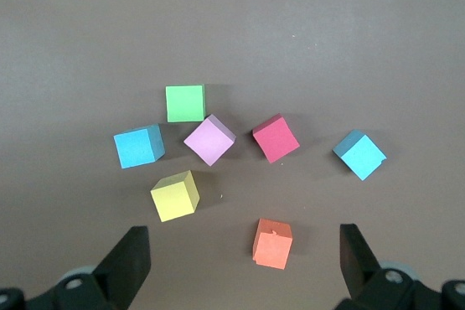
Prompt: After mirroring the image left-to-right, would the orange-red block at (273, 241) sit to the right or left of the yellow-green block at (176, 197)?
Response: left

Prompt: If the image is covered over from the top downward, is the yellow-green block at (176, 197) hidden before the blue block at (141, 147)?
Response: no

Prompt: If I crop a thin strip at a time from the left side, which of the yellow-green block at (176, 197) or the orange-red block at (273, 241) stays in the picture longer?
Response: the orange-red block

Prompt: If only the left half of the picture were kept, would the blue block at (141, 147) be cropped out?
Response: no

Prompt: Working up from the photo's lower edge, would the blue block at (141, 147) be met later than the yellow-green block at (176, 197)?
Response: yes

